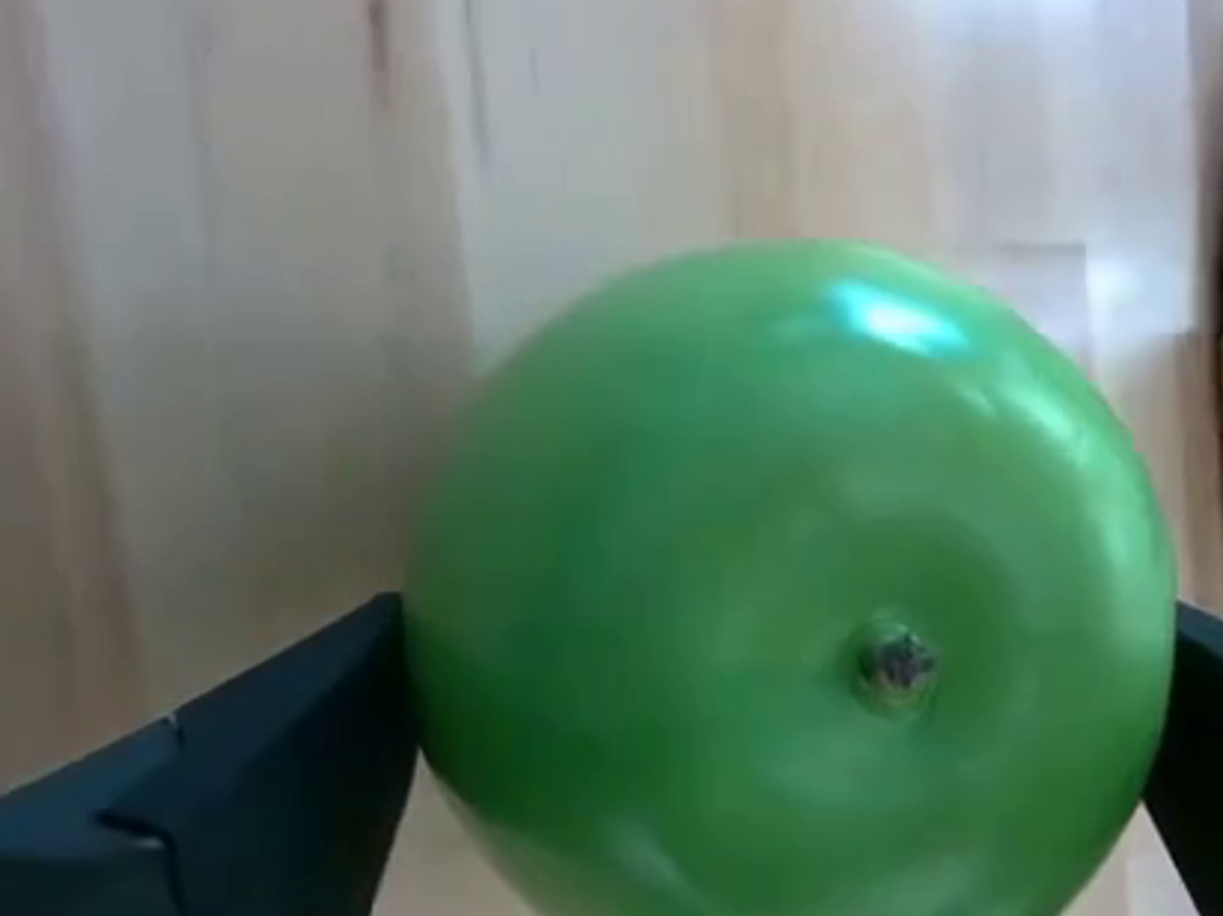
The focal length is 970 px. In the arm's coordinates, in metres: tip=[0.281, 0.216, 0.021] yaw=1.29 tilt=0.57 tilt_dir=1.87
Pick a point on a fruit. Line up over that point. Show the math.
Fruit: pixel (795, 566)
Going straight down, the gripper lands at: (795, 653)
Error right in the picture: about -0.020 m
Error up in the picture: about 0.014 m
Picture right, in the arm's axes = (cos(yaw), sin(yaw)) = (cos(1.29), sin(1.29)) = (0.277, 0.961)
Picture up, in the arm's axes = (-sin(yaw), cos(yaw)) = (-0.961, 0.277)
Move = error right * picture right + error up * picture up = -0.020 * (0.277, 0.961) + 0.014 * (-0.961, 0.277) = (-0.019, -0.015) m
Goal = tip + move = (0.281, 0.216) + (-0.019, -0.015) = (0.262, 0.201) m
Distance to move = sqrt((-0.019)^2 + (-0.015)^2) = 0.024 m
Lined up before moving (within 0.02 m)? 0.024 >= 0.02, so no
